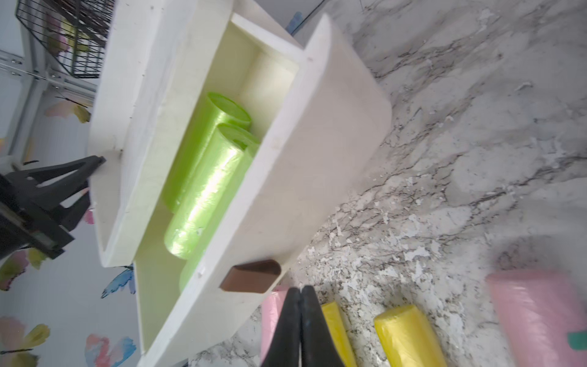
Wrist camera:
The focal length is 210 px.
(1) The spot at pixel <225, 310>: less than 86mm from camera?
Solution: no
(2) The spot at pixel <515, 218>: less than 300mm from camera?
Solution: yes
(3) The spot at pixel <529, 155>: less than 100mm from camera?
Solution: no
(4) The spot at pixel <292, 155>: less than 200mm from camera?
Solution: yes
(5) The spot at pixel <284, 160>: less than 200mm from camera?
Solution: yes
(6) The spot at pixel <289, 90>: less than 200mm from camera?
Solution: yes
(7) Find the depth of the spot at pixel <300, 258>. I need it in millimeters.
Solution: Estimated at 356mm.
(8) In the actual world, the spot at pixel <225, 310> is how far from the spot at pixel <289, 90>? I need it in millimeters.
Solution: ~156mm
